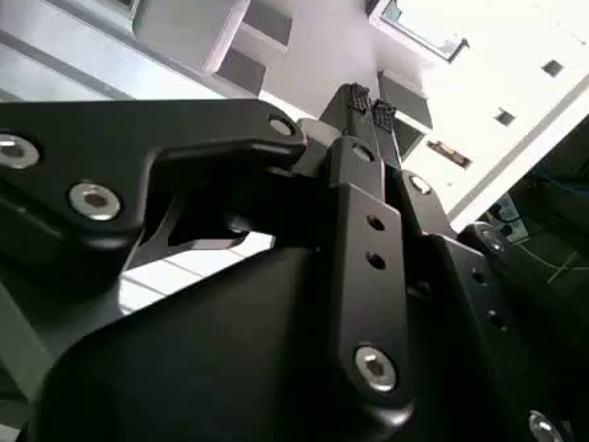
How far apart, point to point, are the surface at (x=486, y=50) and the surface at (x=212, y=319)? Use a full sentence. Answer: Between the surface at (x=486, y=50) and the surface at (x=212, y=319), the distance is 29.2cm.
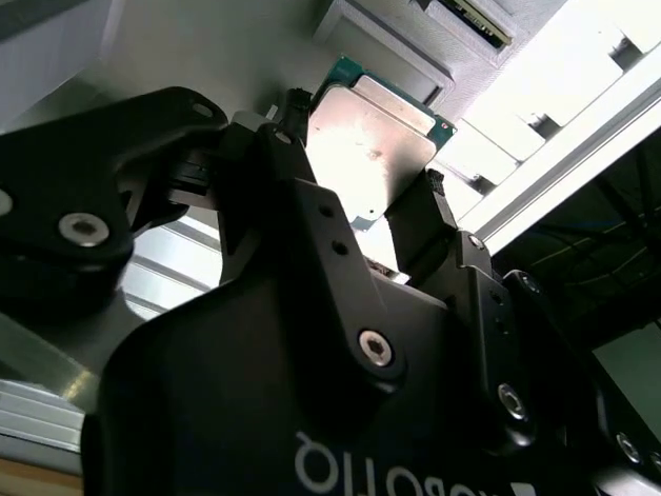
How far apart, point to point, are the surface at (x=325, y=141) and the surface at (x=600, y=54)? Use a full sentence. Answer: Between the surface at (x=325, y=141) and the surface at (x=600, y=54), the distance is 13.0cm.
